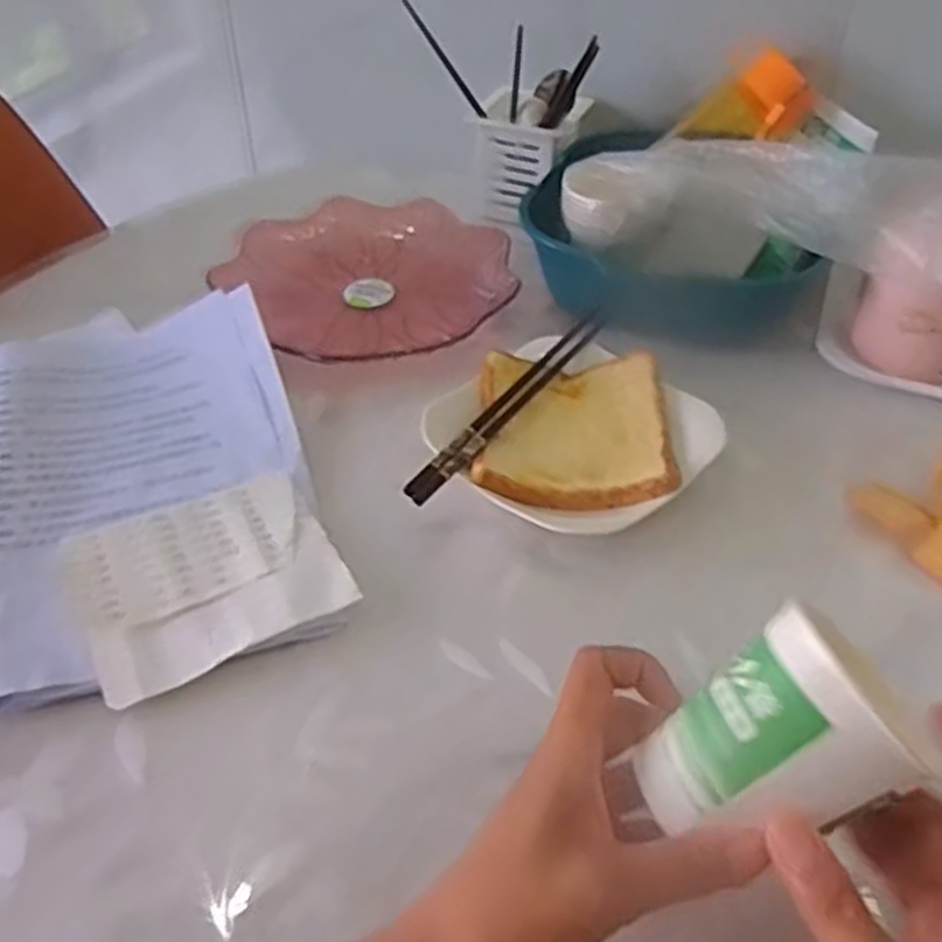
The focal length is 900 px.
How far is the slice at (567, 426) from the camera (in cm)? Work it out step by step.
Endpoints: (468, 473), (680, 473)
Physical size ~ 13.3 cm
Apparent size = 680 - 468 = 212 px
Distance = focal length * physical size / apparent size = 900 * 13.3 / 212 = 56.5 cm
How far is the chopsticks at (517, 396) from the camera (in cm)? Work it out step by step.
Endpoints: (410, 501), (606, 315)
Physical size ~ 17.4 cm
Apparent size = sqrt((606 - 410)**2 + (501 - 315)**2) = 270 px
Distance = focal length * physical size / apparent size = 900 * 17.4 / 270 = 58.0 cm
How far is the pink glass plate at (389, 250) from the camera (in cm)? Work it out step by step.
Endpoints: (206, 278), (518, 278)
Physical size ~ 25.0 cm
Apparent size = 518 - 206 = 312 px
Distance = focal length * physical size / apparent size = 900 * 25.0 / 312 = 72.1 cm
